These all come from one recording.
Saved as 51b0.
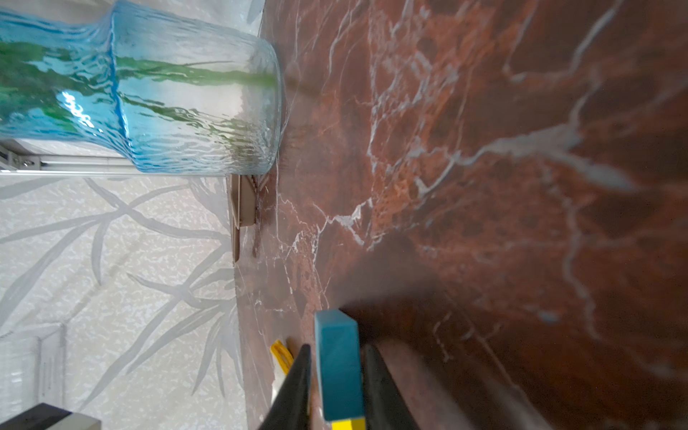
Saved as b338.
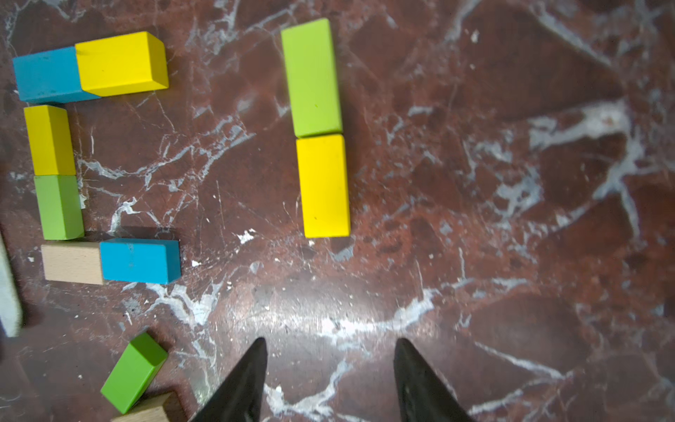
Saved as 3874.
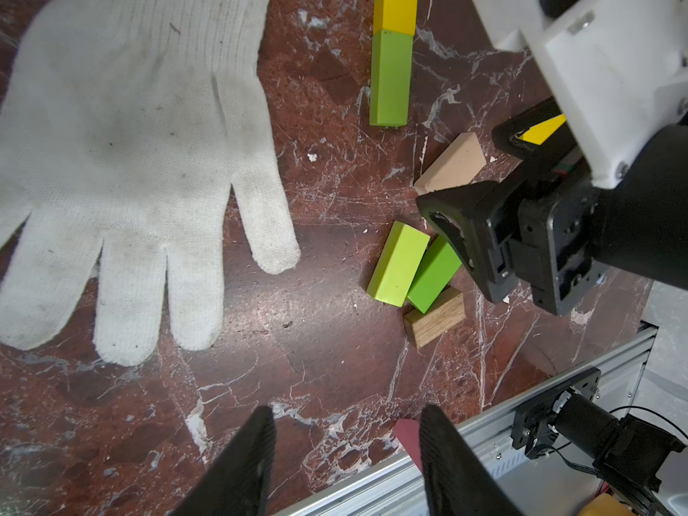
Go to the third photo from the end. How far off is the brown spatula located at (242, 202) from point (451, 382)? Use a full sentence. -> The brown spatula located at (242, 202) lies at a distance from point (451, 382) of about 11.4 inches.
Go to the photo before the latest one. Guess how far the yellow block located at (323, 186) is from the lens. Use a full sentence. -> The yellow block located at (323, 186) has a depth from the camera of 6.0 inches.
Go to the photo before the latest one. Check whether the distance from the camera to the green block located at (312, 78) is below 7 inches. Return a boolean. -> true
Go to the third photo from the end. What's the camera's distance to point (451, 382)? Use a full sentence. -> From the lens, point (451, 382) is about 3.2 inches away.
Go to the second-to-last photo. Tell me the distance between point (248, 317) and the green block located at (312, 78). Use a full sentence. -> Measured point to point, point (248, 317) and the green block located at (312, 78) are 6.7 inches apart.
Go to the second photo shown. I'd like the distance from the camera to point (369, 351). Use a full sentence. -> The scene depth at point (369, 351) is 7.0 inches.
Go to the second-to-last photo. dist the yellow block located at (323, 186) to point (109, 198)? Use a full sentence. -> A straight line from the yellow block located at (323, 186) to point (109, 198) would be 7.3 inches long.
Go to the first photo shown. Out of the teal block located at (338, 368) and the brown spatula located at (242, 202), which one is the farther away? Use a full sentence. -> Depth comparison of the teal block located at (338, 368) and the brown spatula located at (242, 202): the farther is the brown spatula.
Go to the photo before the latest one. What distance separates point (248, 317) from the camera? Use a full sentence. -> Point (248, 317) is at a depth of 7.5 inches.
